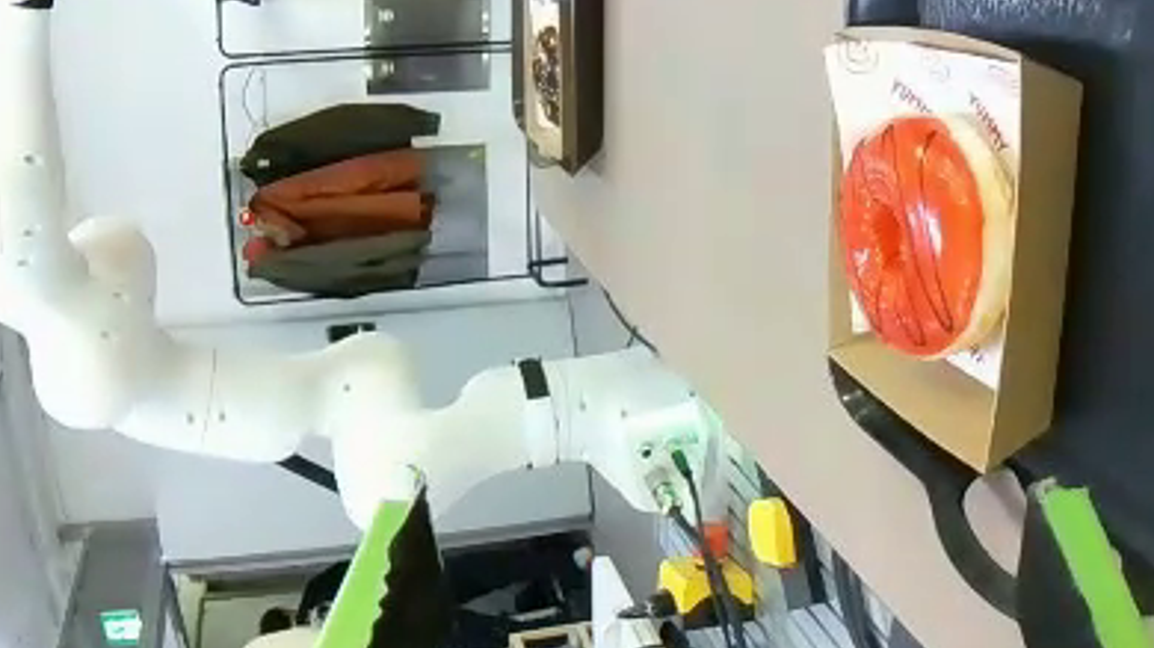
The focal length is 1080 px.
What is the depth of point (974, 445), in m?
0.365
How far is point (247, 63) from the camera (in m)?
3.831
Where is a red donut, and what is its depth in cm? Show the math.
Location: (924, 208)
Opposite edges: (924, 116), (924, 356)
Size in pixels = 356 − 116 = 240 px
True size ≈ 8.8 cm
Depth = focal length × true size / size in pixels = 1080 × 8.8 / 240 = 39.6 cm
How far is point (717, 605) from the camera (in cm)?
105.7
